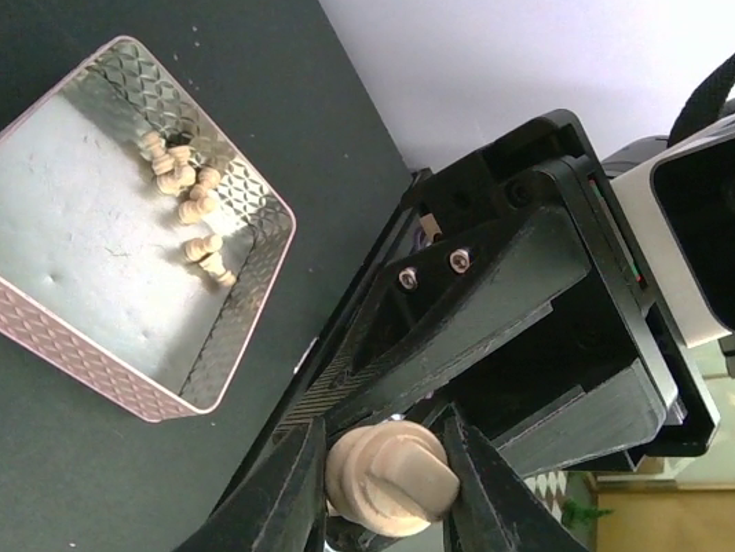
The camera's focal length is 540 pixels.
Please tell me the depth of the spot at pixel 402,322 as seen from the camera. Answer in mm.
About 152mm.

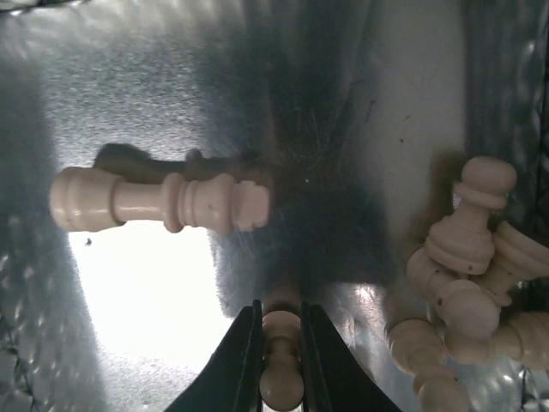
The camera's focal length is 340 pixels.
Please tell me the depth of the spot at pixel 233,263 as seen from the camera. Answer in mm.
About 105mm.

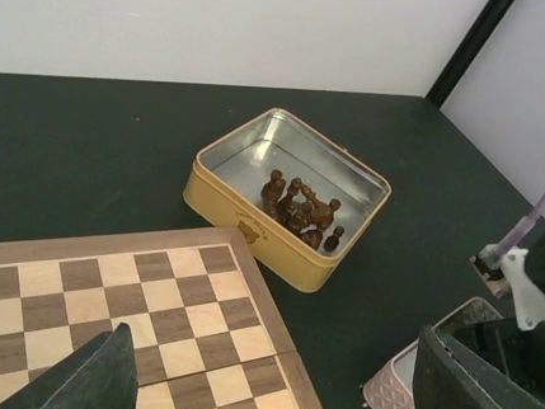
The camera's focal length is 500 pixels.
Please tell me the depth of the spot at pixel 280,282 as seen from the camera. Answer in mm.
About 511mm.

